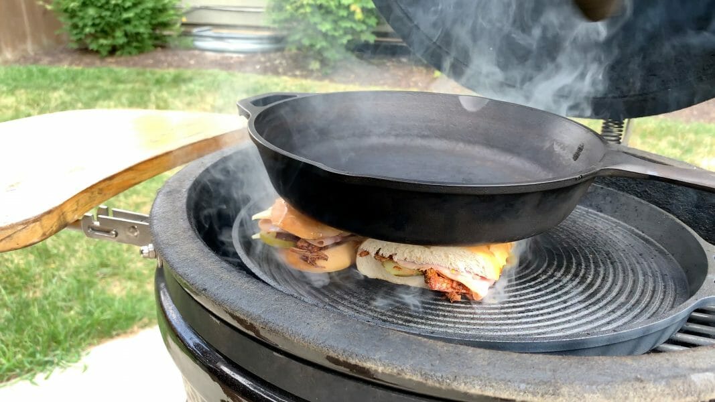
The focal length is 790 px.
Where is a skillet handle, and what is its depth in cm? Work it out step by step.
Location: (264, 102)
Edge pixels: (238, 109), (311, 94)
Size in the image = √((311 − 238)² + (109 − 94)²) = 75 px
Real size ≈ 6.5 cm
Depth = focal length × real size ÷ size in the image = 790 × 6.5 ÷ 75 = 68.5 cm
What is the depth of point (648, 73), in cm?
73.7
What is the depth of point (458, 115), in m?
0.696
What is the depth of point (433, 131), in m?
0.707
